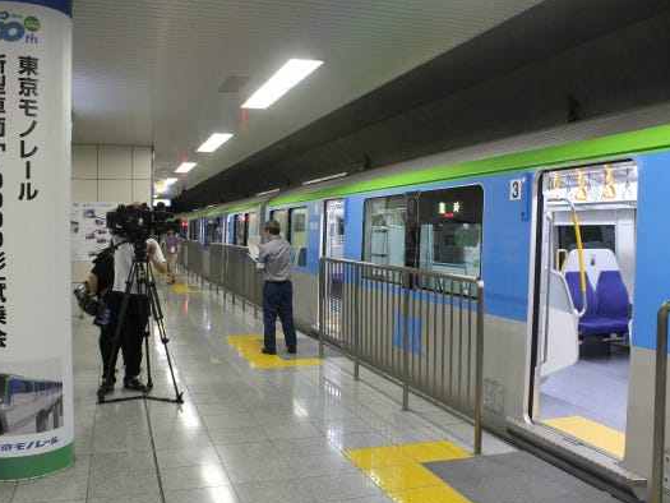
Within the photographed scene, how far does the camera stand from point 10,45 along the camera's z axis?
3.66m

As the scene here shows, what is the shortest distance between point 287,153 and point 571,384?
427 inches

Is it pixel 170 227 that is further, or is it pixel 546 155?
pixel 170 227

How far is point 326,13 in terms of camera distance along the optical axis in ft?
14.9

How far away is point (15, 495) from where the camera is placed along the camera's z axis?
3530mm

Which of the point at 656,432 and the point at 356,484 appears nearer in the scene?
the point at 656,432

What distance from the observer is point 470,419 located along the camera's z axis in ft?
15.1

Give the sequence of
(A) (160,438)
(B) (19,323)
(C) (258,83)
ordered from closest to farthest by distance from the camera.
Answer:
(B) (19,323)
(A) (160,438)
(C) (258,83)

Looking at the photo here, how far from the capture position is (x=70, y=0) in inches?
158

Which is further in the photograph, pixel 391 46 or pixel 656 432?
pixel 391 46

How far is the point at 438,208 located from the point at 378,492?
2.91 metres

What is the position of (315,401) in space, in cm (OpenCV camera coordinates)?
(-16, 129, 551)

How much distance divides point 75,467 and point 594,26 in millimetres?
5776

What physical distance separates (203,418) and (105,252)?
1621 mm

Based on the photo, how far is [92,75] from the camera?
6323 mm

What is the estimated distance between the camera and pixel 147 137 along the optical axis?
9.99 m

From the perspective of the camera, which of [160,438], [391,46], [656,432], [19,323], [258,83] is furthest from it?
[258,83]

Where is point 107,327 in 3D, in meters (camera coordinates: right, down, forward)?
(-1.98, 0.66, 5.62)

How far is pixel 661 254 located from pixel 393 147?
8680 mm

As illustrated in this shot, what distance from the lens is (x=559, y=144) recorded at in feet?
14.0

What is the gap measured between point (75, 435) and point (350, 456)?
1952 mm

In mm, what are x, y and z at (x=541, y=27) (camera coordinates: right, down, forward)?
(2041, -2211, 6233)

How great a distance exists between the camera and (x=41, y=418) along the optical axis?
379cm
